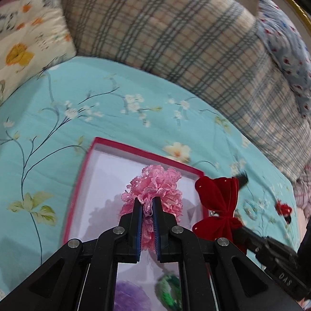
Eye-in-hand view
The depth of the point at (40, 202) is 15.1 cm.
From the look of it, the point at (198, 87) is 40.4 cm from the camera.
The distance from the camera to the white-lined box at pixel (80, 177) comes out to 18.8 cm.
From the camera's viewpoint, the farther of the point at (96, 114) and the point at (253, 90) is the point at (253, 90).
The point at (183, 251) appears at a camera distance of 5.9 cm.
